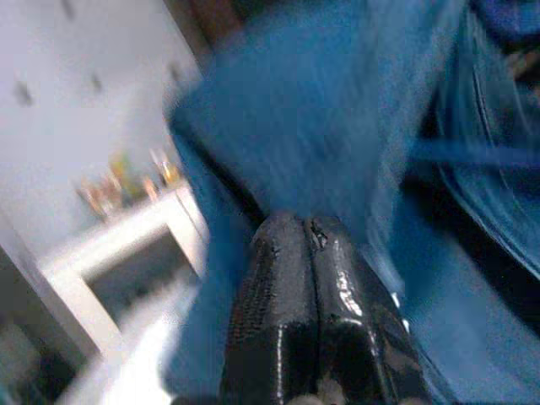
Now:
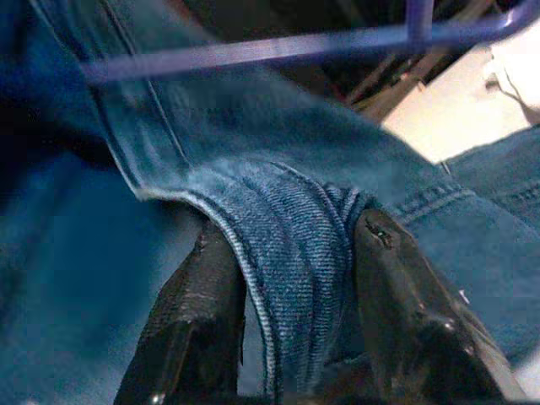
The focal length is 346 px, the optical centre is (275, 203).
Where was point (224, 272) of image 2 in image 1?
on the gripper
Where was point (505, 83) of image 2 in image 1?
out of view
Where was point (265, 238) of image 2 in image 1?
moved
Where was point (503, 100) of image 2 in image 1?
out of view
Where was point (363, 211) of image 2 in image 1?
on the gripper
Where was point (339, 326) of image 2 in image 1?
on the gripper
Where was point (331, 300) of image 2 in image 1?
moved
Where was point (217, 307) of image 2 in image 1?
on the gripper
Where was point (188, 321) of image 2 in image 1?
on the gripper
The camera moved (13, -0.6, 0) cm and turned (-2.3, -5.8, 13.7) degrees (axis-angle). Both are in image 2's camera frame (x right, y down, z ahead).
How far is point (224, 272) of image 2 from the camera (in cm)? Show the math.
Same point in image 1: it moves with the camera, so can't triangulate
Depth ~ 7.0 cm
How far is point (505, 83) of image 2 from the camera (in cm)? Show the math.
Same point in image 1: out of view, so can't triangulate
Depth ~ 42.7 cm
